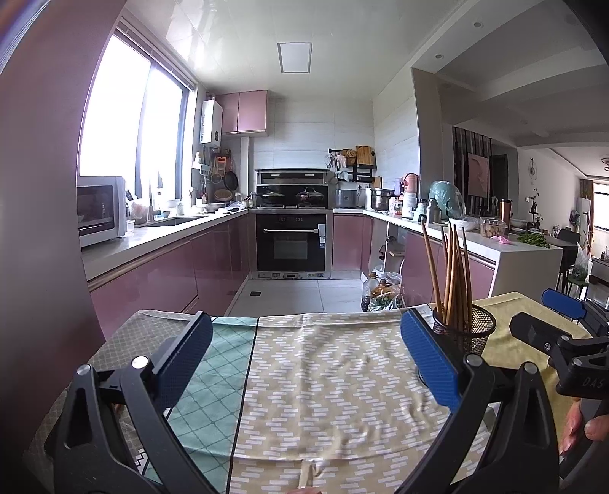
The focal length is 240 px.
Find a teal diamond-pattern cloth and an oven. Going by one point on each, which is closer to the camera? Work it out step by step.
Teal diamond-pattern cloth: at (204, 419), depth ≈ 18.7 cm
Oven: at (292, 239), depth ≈ 253.1 cm
Comparison: 18.7 < 253.1
Closer to the camera: teal diamond-pattern cloth
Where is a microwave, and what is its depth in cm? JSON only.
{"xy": [110, 208], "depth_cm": 64.9}
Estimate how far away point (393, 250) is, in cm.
177.7
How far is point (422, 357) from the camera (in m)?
0.08
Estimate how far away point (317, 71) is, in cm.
196.1
